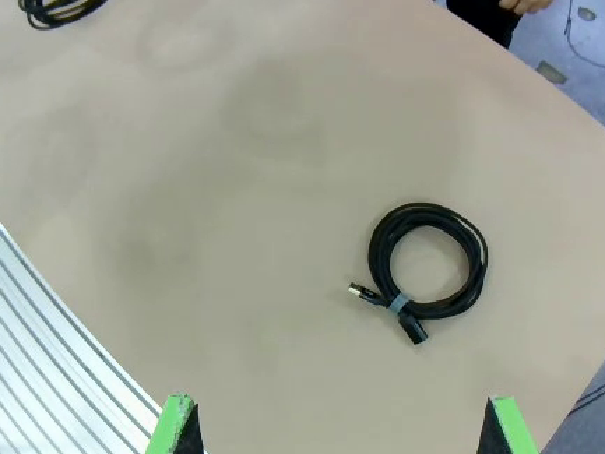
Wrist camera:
(1) What is the depth value of pixel (70, 104)? Use cm. Return JSON.
Solution: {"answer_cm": 61.9}
(2) what is distance of pixel (194, 199) to the camera
Use cm. Return JSON.
Solution: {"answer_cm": 56.2}
(3) what is distance of pixel (566, 126) to the camera
Use cm. Return JSON.
Solution: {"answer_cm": 56.8}
(4) What's the camera's distance to pixel (146, 356)? Use cm. Return JSON.
Solution: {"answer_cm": 50.9}
